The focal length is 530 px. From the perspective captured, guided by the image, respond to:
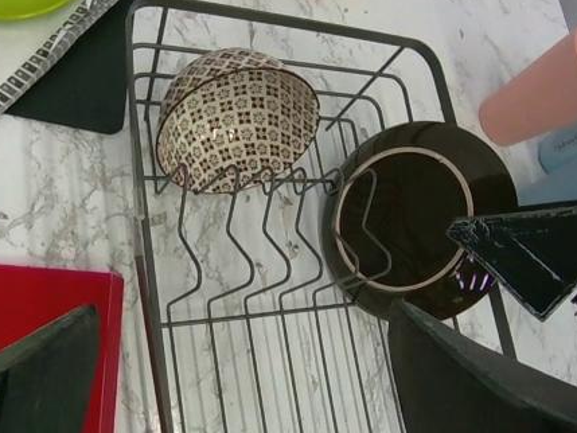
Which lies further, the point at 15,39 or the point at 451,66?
the point at 451,66

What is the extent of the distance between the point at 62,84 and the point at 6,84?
0.042 m

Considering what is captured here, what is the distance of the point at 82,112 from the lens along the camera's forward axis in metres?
0.397

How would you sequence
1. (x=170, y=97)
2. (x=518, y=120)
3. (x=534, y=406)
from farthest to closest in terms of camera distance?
1. (x=518, y=120)
2. (x=170, y=97)
3. (x=534, y=406)

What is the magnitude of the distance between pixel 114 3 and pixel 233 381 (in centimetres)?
31.3

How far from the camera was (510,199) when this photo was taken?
1.241 ft

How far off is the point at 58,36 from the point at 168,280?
19.8 centimetres

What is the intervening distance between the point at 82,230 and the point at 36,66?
0.124 meters

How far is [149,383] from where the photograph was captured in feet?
1.179

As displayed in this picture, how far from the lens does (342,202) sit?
432 millimetres

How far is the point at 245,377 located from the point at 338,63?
32.4cm

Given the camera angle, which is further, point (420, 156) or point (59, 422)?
point (420, 156)

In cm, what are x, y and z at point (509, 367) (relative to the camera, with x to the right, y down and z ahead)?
(4.0, 2.8, 9.8)

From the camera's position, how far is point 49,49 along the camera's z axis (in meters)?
0.383

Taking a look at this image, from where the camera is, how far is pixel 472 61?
25.79 inches

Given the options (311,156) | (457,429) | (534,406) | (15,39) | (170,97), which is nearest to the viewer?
(534,406)

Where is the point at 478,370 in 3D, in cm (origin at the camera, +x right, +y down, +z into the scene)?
(3.4, 2.8, 9.6)

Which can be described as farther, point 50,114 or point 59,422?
point 50,114

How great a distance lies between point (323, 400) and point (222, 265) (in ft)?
0.447

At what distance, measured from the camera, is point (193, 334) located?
15.19 inches

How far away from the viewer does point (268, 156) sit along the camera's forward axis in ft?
1.293

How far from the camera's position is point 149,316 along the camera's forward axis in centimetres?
36.6

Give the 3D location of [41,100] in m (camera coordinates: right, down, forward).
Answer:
(-0.184, -0.086, 0.384)
